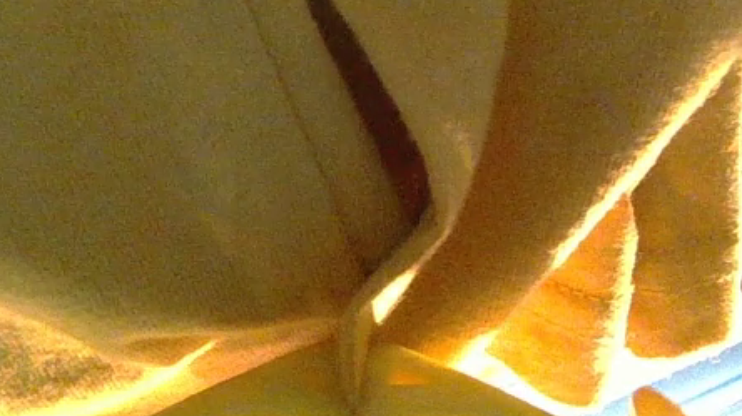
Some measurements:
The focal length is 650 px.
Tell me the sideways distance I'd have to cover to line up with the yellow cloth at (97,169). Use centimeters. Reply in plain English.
The arm's lateral step to align the jaws with the yellow cloth at (97,169) is 2.8 cm left.
